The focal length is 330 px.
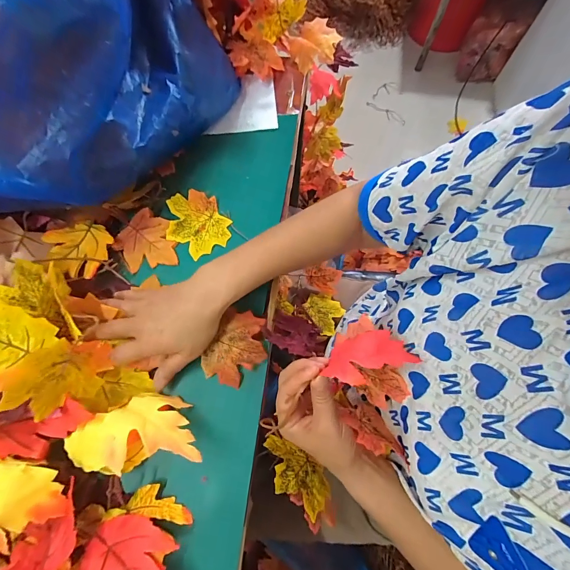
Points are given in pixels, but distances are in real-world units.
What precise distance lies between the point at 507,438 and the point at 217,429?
0.314 m

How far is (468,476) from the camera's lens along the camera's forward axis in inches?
10.09

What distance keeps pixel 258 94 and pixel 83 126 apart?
12.31 inches

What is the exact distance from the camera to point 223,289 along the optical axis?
1.185 ft

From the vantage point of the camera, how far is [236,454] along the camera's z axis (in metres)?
0.405

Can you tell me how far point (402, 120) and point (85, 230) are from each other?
1.459m

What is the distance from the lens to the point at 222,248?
44.5 centimetres

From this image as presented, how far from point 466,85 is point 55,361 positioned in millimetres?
1914

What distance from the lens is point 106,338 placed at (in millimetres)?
375

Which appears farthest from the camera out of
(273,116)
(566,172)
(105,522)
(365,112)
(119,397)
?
(365,112)

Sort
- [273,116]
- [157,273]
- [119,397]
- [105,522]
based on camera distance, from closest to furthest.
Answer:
[105,522], [119,397], [157,273], [273,116]

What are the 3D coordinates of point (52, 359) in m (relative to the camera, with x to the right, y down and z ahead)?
(-0.214, 0.068, 0.300)

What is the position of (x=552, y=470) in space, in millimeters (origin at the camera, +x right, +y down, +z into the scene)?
(169, 118, 207)

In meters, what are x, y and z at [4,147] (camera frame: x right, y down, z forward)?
(-0.245, -0.120, 0.285)

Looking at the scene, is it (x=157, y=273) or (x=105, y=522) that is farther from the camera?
(x=157, y=273)

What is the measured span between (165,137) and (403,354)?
0.364 metres

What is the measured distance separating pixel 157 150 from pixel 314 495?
17.30 inches

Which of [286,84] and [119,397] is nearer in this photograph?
[119,397]

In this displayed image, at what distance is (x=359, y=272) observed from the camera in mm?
760

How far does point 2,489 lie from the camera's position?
0.288 meters

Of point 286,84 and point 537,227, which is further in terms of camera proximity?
point 286,84

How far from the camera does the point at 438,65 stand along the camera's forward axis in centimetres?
162.6

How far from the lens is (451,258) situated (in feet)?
0.865
